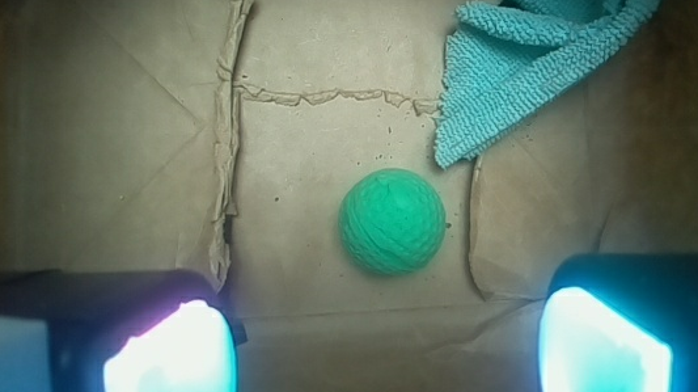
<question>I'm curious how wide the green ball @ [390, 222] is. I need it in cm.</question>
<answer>~4.1 centimetres.</answer>
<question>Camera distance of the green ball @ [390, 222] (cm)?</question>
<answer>~15.6 centimetres.</answer>
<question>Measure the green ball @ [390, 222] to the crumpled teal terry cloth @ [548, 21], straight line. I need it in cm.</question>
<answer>~9.7 centimetres.</answer>
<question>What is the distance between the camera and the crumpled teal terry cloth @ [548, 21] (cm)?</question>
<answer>~16.3 centimetres.</answer>
